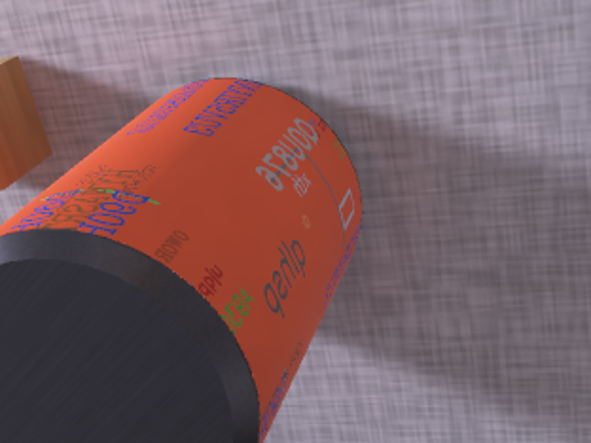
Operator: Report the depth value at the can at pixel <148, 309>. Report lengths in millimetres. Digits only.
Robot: 185
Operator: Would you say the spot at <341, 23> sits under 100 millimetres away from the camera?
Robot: No.
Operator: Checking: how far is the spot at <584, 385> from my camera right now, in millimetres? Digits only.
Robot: 293
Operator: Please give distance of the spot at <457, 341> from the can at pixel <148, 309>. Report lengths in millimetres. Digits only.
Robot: 138
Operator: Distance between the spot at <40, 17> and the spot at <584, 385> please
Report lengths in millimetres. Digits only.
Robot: 193
